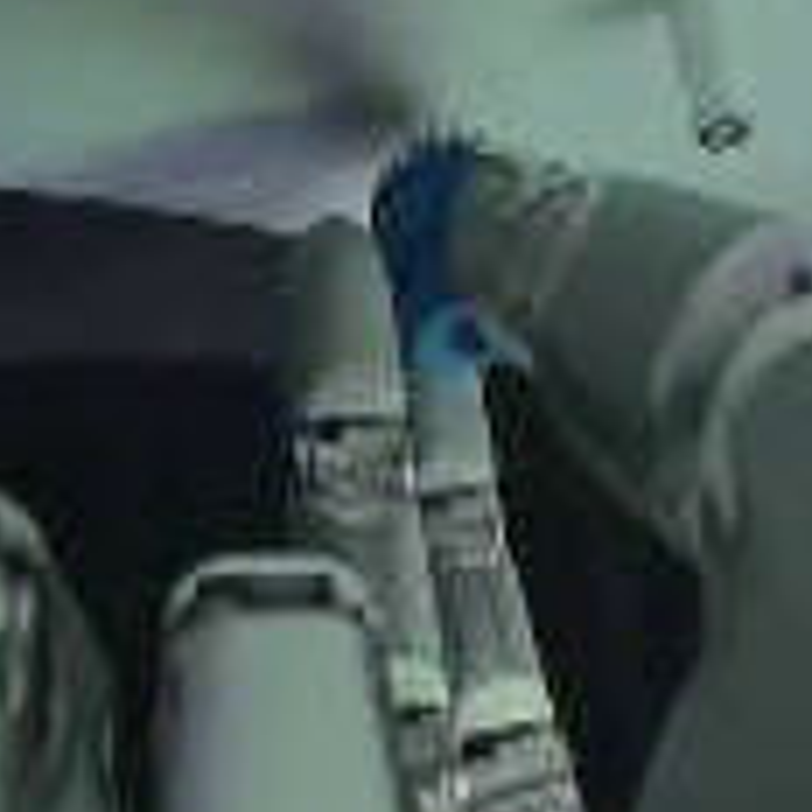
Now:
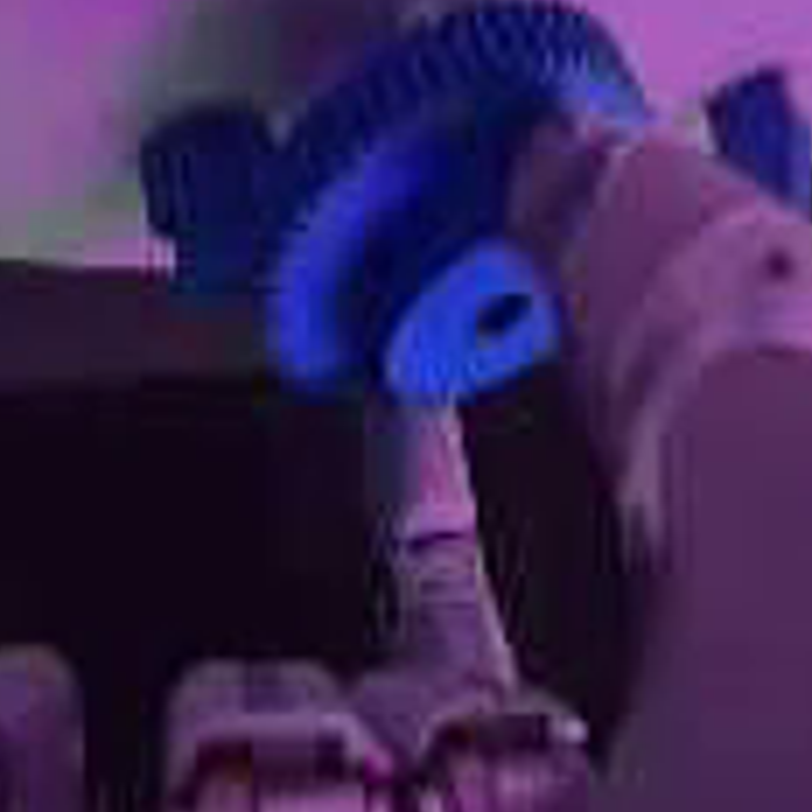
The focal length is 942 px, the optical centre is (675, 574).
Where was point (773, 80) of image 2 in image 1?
out of view
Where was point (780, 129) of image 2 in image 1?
out of view
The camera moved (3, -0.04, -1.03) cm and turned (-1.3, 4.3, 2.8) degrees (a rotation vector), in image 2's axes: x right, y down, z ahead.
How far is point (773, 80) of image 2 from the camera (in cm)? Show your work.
In image 1: out of view, so can't triangulate
Depth by eye ≈ 18.4 cm
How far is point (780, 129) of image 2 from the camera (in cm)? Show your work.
In image 1: out of view, so can't triangulate
Depth by eye ≈ 18.4 cm
